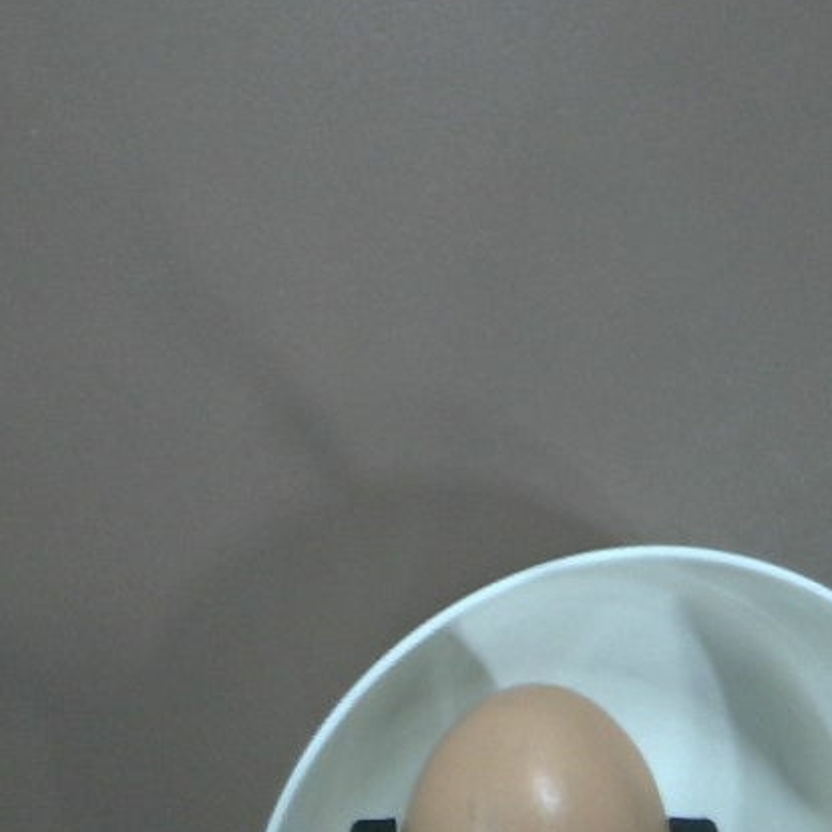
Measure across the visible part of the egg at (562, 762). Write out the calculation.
Actual size ≈ 3.5 cm
Edge pixels: (427, 762), (644, 762)
Size in pixels = 644 − 427 = 217 px
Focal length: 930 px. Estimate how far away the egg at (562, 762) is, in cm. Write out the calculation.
Depth = focal length × actual size / size in pixels = 930 × 3.5 / 217 = 15.0 cm
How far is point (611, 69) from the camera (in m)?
0.192
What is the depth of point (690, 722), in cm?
18.6
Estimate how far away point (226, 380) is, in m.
0.181
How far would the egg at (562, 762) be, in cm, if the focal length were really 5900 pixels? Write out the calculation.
Depth = focal length × actual size / size in pixels = 5900 × 3.5 / 217 = 95.2 cm
